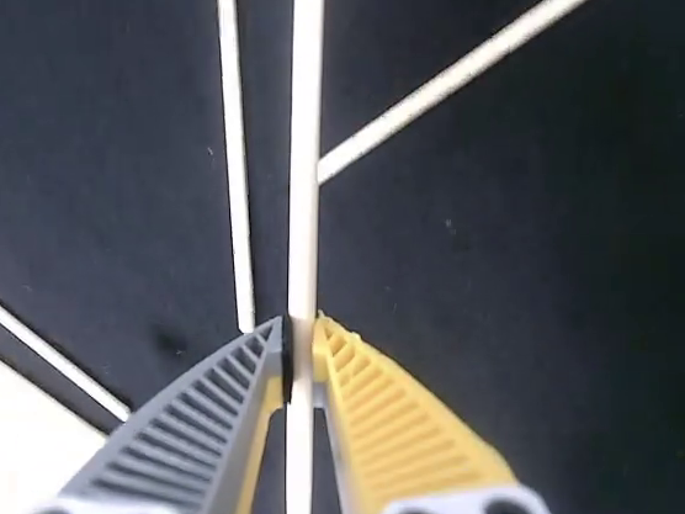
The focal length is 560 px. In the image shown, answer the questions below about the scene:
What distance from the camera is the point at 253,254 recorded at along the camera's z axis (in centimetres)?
23.4

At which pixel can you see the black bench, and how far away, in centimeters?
[530, 266], 21.1 centimeters

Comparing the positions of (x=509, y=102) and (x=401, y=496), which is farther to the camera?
(x=509, y=102)

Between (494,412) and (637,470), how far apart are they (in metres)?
0.053

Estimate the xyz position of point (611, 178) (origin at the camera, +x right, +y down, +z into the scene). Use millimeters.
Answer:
(94, -28, 200)

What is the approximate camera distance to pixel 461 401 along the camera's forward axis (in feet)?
0.725

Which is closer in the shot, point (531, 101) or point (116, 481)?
point (116, 481)

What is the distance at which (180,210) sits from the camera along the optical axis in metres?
0.240

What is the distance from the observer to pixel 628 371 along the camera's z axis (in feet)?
0.680

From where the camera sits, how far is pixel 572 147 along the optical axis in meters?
0.202

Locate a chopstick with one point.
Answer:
(306, 144)

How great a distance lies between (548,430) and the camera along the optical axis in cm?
21.4

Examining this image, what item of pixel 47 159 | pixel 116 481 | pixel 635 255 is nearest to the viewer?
pixel 116 481

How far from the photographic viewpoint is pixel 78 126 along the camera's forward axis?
0.816 ft

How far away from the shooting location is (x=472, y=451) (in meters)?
0.091

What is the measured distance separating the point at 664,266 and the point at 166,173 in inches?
7.72

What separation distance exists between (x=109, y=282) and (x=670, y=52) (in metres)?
0.239

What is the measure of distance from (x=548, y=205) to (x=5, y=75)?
0.811 ft

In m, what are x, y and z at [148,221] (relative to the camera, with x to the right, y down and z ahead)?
(-0.086, -0.016, 0.244)
